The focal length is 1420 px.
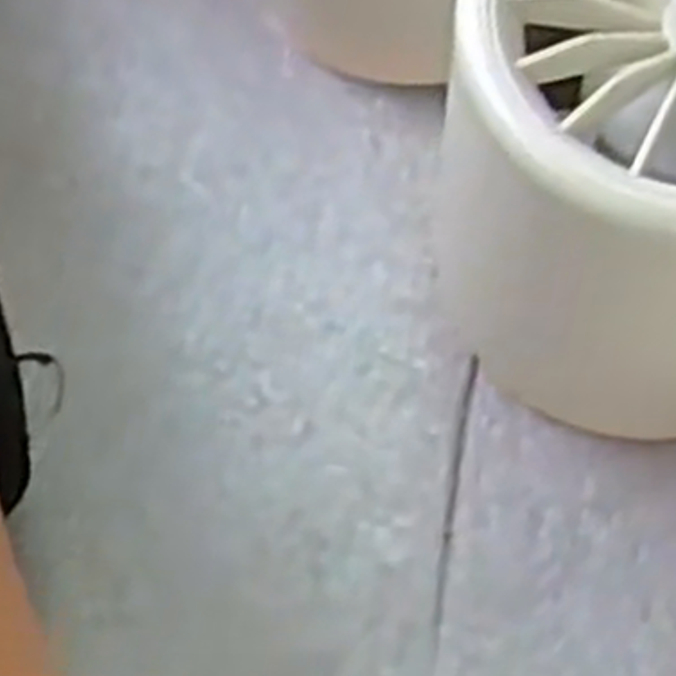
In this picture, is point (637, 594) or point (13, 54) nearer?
point (637, 594)

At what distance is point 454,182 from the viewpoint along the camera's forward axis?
0.204m

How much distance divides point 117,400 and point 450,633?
56 mm

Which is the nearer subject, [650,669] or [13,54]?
[650,669]

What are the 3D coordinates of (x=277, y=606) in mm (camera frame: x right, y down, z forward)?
(-8, 34, 180)

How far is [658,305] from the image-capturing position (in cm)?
15.8

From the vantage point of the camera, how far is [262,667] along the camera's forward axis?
0.176 m

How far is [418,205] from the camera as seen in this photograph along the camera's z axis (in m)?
0.204

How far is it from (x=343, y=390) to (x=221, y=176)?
4.0 cm

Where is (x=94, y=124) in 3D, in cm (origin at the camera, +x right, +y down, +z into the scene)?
(-3.7, -3.2, 21.8)

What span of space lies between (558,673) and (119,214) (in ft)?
0.299

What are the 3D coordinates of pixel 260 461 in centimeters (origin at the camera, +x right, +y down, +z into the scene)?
(-1.0, 1.7, 19.1)

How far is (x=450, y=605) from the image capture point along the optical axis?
0.590 feet

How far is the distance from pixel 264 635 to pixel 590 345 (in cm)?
5.5

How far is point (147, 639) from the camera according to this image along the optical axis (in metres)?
0.179

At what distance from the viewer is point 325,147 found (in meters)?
0.213

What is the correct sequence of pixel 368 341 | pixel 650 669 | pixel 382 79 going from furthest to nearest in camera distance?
pixel 382 79
pixel 368 341
pixel 650 669

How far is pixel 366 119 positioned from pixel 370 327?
0.117 ft

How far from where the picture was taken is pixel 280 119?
0.708ft

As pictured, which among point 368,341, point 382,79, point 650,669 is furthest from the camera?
point 382,79

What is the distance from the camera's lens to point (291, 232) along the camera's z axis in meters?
0.206

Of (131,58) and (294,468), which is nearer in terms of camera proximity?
(294,468)
